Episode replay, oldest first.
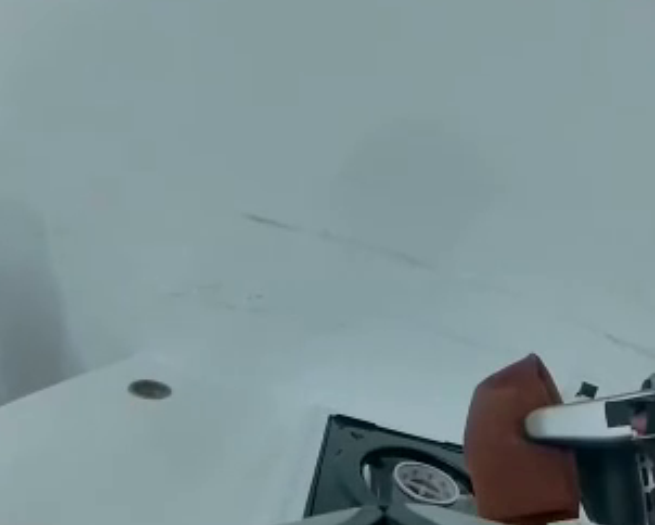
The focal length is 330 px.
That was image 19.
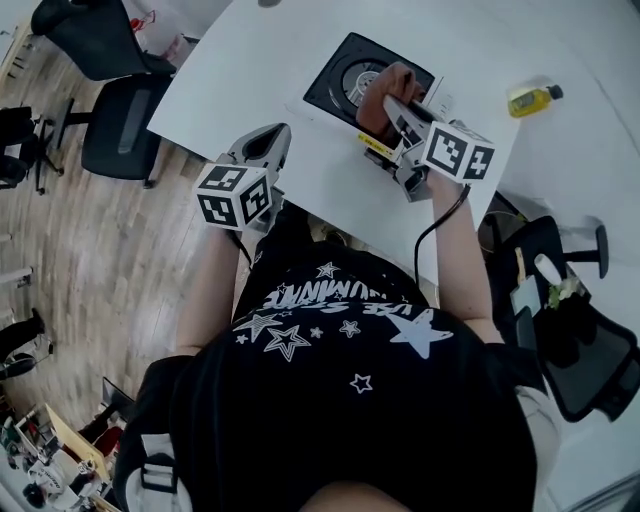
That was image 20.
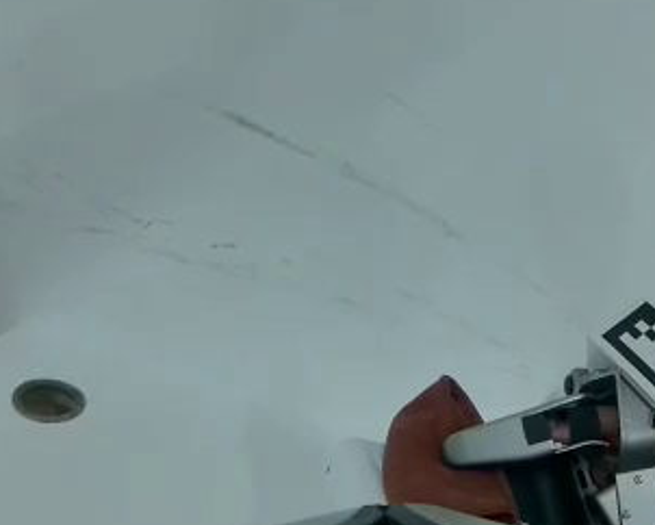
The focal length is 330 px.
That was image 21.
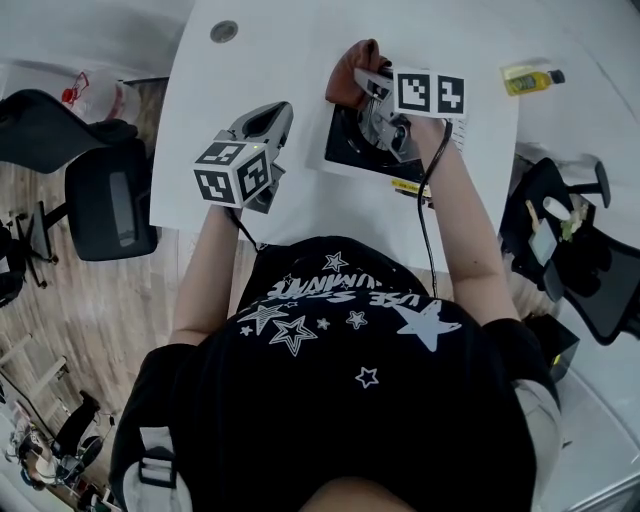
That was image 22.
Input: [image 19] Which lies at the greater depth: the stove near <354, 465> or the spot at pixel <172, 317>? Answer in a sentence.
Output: The spot at pixel <172, 317> sits farther back.
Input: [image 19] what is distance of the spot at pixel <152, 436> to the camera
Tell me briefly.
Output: Close to 36.3 centimeters.
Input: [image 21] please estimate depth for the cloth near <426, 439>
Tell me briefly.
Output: Roughly 20.7 centimeters from the viewpoint.
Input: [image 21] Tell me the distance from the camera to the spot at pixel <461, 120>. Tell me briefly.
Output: 41.5 centimeters, roughly.
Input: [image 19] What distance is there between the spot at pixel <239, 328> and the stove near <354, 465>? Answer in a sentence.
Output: That's roughly 37.9 centimeters.
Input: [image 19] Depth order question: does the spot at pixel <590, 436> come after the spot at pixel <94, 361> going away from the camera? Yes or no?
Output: No.
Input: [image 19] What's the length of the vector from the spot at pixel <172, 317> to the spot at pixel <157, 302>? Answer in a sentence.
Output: I get 4.4 centimeters.
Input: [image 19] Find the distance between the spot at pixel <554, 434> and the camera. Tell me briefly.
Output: Depth: 17.6 centimeters.
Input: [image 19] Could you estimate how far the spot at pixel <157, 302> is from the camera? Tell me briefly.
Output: Roughly 61.2 centimeters.
